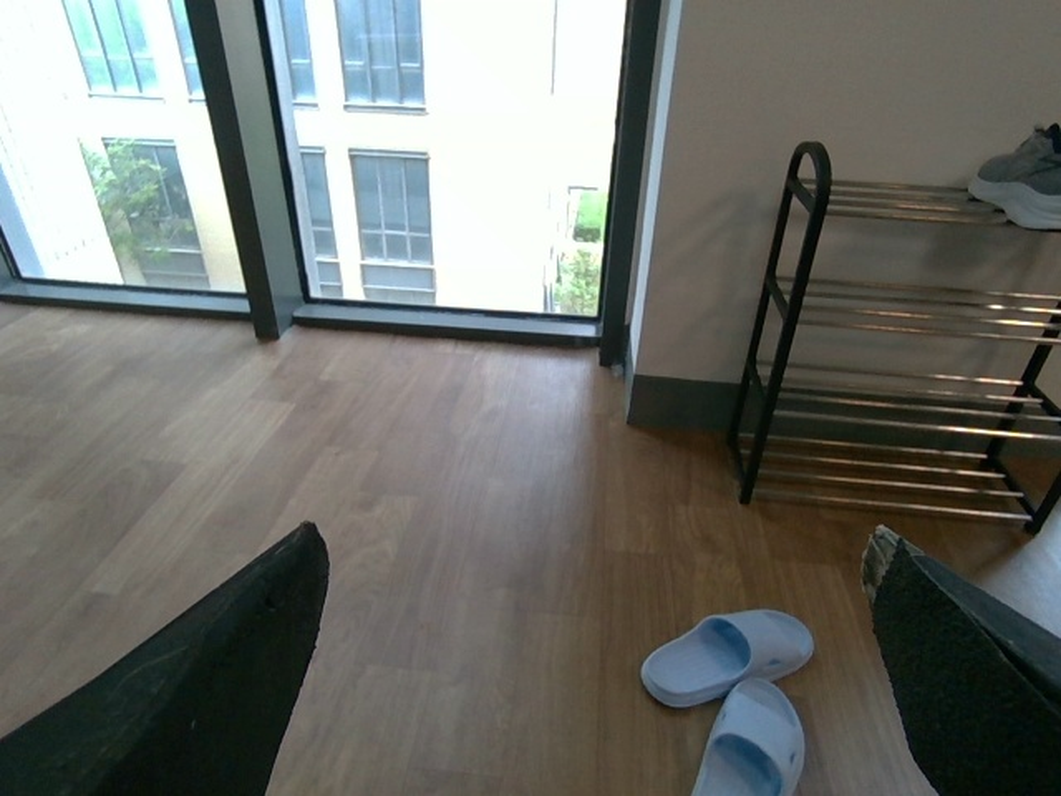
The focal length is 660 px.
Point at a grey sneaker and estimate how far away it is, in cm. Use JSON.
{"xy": [1022, 181], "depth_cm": 76.6}
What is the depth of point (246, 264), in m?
1.455
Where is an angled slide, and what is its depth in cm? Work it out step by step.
Position in the image: (731, 647)
Edges: (713, 615), (735, 683)
Size in pixels = sqrt((735 - 713)^2 + (683 - 615)^2) = 71 px
Physical size: about 7.8 cm
Depth = focal length * physical size / size in pixels = 660 * 7.8 / 71 = 72.5 cm
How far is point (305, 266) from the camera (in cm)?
156.6
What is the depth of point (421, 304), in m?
1.647
